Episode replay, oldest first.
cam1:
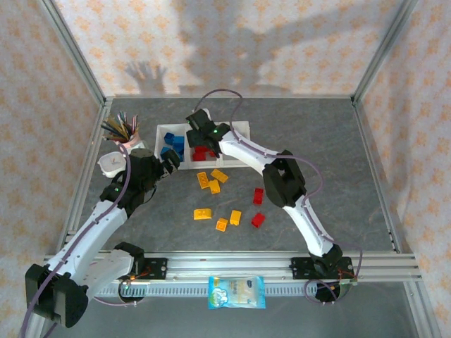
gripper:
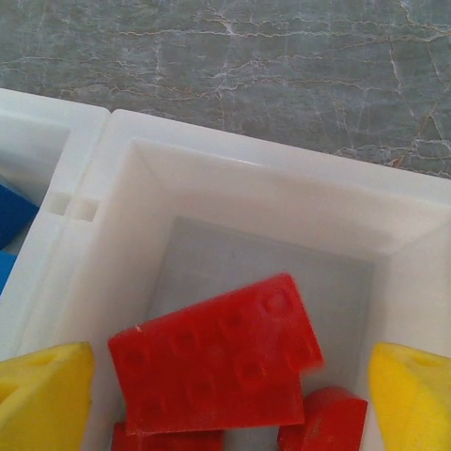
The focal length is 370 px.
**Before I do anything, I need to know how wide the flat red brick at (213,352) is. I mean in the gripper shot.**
About 3.9 centimeters.

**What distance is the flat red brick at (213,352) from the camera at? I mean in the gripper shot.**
About 11.0 centimeters.

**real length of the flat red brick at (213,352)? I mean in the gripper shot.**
About 6.2 centimeters.

